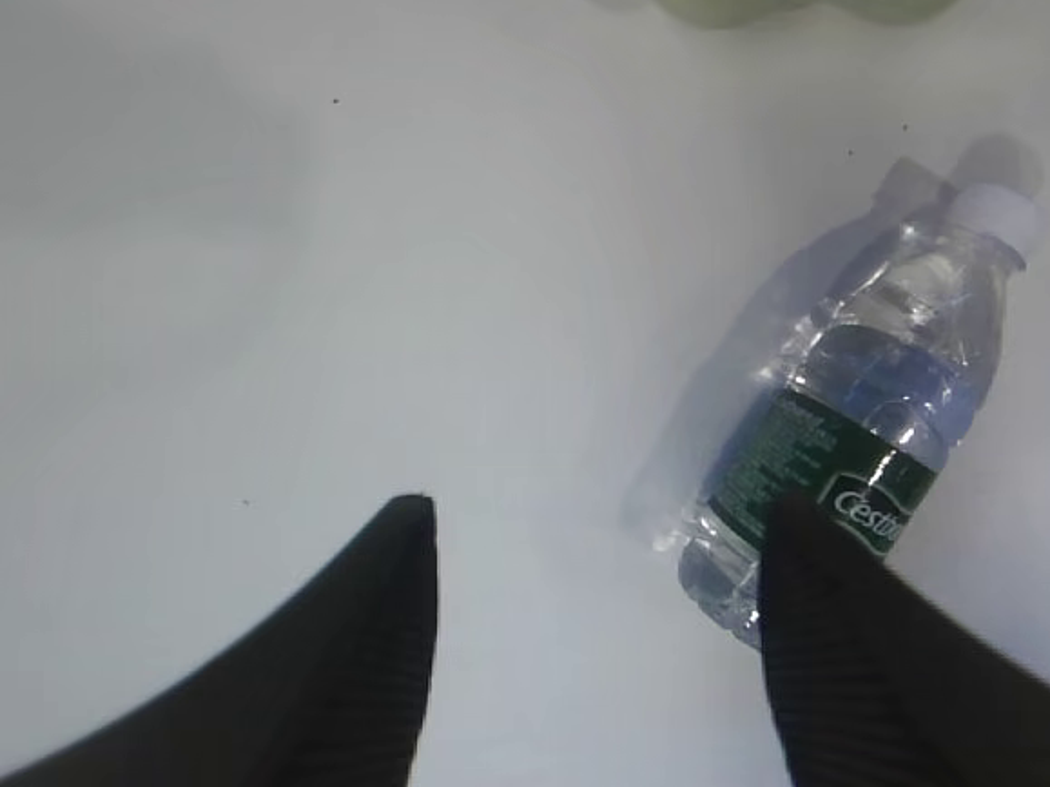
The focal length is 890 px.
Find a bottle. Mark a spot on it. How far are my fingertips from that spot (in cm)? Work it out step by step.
Where the fingertips would meet: pixel (598, 556), depth ≈ 12.0 cm
Bottle: pixel (880, 378), depth ≈ 29.6 cm
Ahead = object depth − fingertip depth = 29.6 − 12.0 = 17.6 cm
Right of the fingertips ≈ 9.7 cm
Down from the fingertips ≈ -1.3 cm
Total distance = √(ahead² + right² + down²) = √(17.6² + 9.7² + (-1.3)²) = 20.1 cm
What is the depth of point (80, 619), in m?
0.365
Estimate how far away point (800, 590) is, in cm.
10.1
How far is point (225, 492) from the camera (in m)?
0.360
